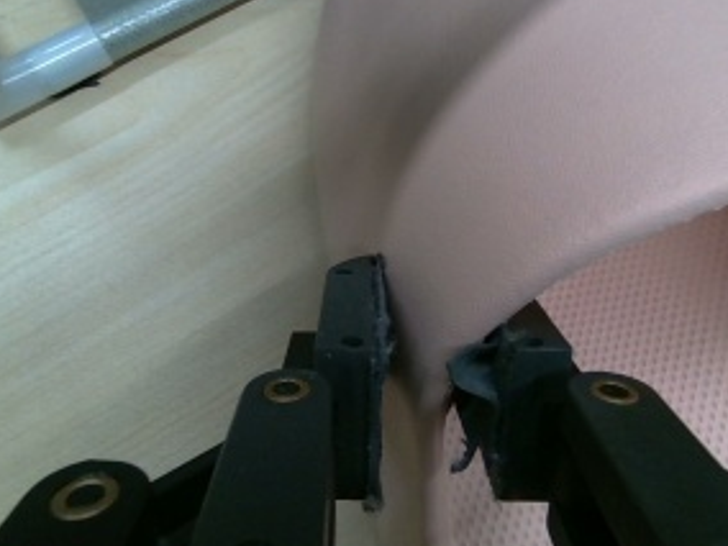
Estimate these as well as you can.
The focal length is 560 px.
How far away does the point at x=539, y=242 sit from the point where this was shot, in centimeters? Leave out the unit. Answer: 7.9
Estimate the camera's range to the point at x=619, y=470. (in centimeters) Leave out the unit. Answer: 5.9
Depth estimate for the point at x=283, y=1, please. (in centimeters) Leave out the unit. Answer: 16.0
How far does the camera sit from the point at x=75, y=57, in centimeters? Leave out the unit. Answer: 13.9
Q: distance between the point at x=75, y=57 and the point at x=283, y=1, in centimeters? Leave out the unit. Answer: 5.8
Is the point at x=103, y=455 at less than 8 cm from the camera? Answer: No.
